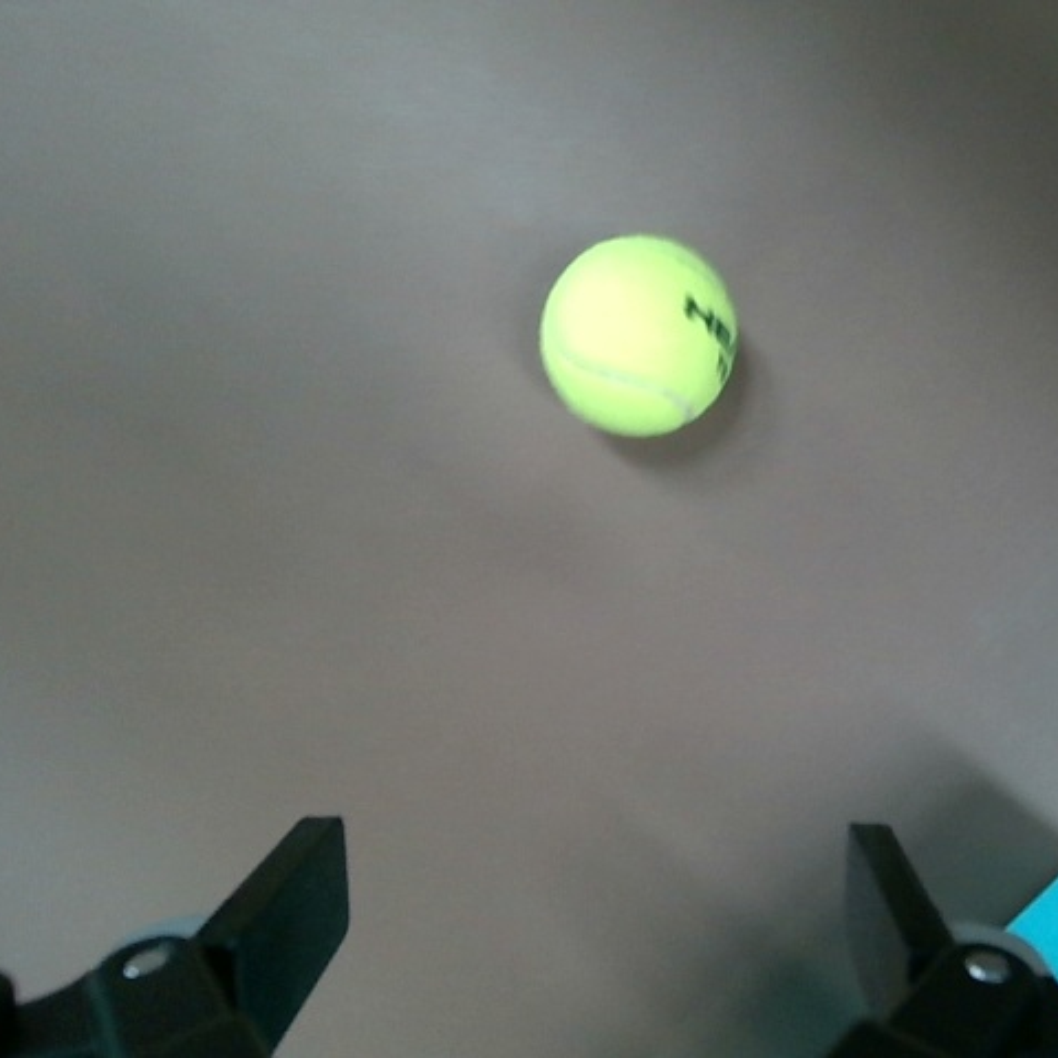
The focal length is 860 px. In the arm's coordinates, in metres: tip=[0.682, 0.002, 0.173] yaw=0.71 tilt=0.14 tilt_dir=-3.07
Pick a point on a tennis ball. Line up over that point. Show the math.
Tennis ball: pixel (638, 318)
Where the gripper would land: (676, 670)
Error right in the image: about -0.006 m
Error up in the image: about 0.124 m
Image right, in the arm's axes = (cos(yaw), sin(yaw)) = (cos(0.71), sin(0.71)) = (0.758, 0.652)
Image up, in the arm's axes = (-sin(yaw), cos(yaw)) = (-0.652, 0.758)
Move = error right * image right + error up * image up = -0.006 * (0.758, 0.652) + 0.124 * (-0.652, 0.758) = (-0.085, 0.090) m
Goal = tip + move = (0.682, 0.002) + (-0.085, 0.090) = (0.597, 0.092) m
Length of the move = sqrt((-0.085)^2 + 0.090^2) = 0.124 m
Lined up to begin with (within 0.02 m)? 0.124 >= 0.02, so no
